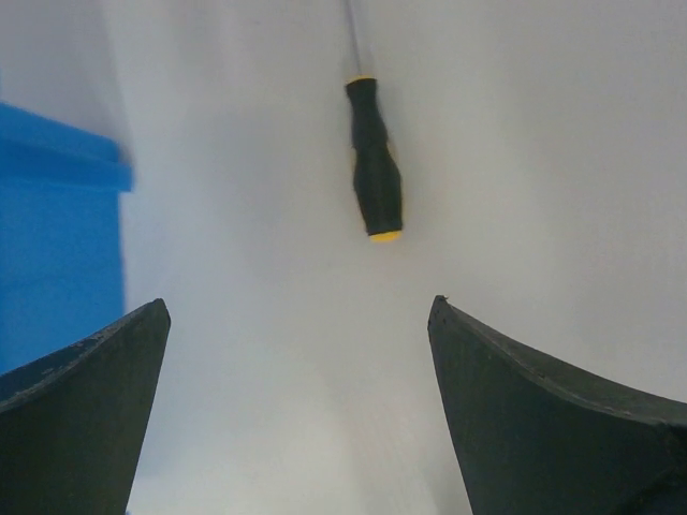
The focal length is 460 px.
**Question:** Does the spot at pixel (52, 262) lie beyond 90mm of the camera? Answer yes or no.
**Answer:** yes

**Question:** Depth reading at the spot at pixel (320, 262)?
**Answer:** 256mm

**Question:** Can you tell how far the spot at pixel (585, 202) is from the camera?
**Answer:** 244mm

**Question:** Can you tell how much farther the camera is from the spot at pixel (622, 337) than from the spot at pixel (6, 126)?
**Answer:** 79mm

